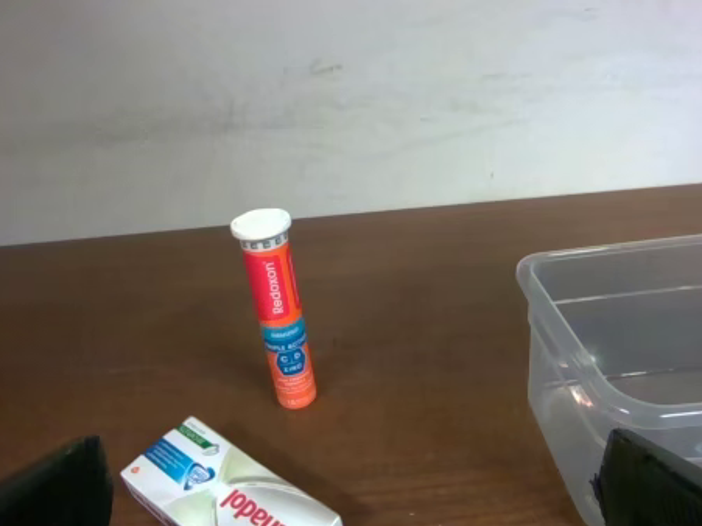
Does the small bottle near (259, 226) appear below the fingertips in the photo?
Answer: No.
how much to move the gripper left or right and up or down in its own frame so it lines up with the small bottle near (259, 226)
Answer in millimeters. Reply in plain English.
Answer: To center the small bottle near (259, 226) on the tool axis, the gripper moves 54 mm to the left and 24 mm down.
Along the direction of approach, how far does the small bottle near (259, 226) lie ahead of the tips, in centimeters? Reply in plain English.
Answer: In the gripper's forward direction, the gap from the tips to the small bottle near (259, 226) measures 19.4 cm.
